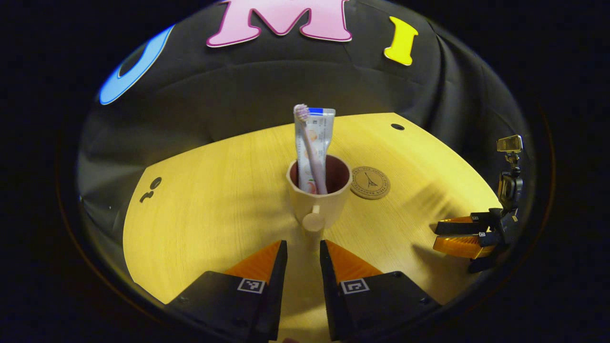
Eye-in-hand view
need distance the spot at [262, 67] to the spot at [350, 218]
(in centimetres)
roughly 40.1 cm
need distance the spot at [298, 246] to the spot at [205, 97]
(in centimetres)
roughly 40.9 cm
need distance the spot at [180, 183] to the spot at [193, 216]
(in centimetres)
roughly 13.6 cm
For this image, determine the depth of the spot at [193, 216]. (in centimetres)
roughly 22.6 cm
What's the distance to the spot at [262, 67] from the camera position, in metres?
roughly 0.258 m
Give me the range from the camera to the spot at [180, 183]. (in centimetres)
roughly 29.0 cm
